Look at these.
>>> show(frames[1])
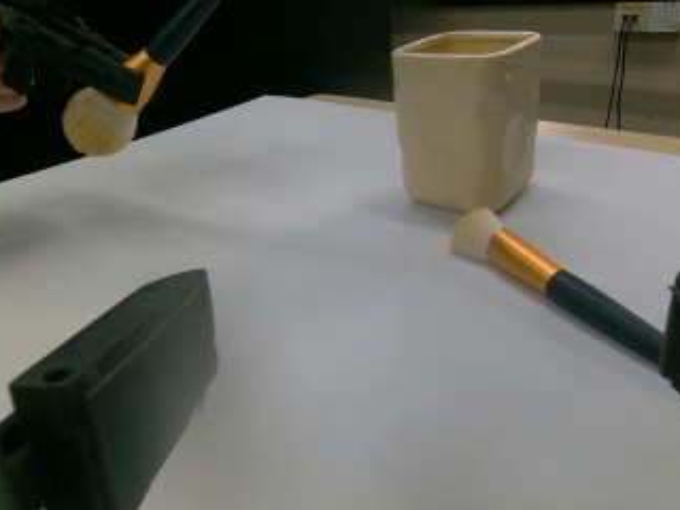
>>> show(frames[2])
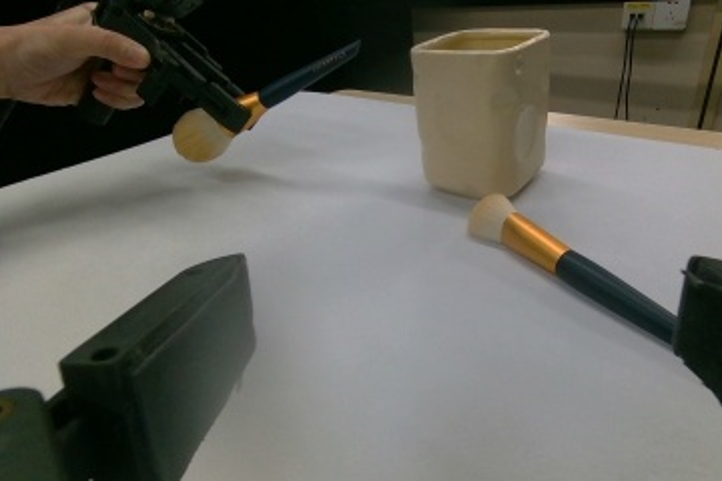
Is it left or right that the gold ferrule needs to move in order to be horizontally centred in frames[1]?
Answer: Left
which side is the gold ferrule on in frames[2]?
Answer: Right
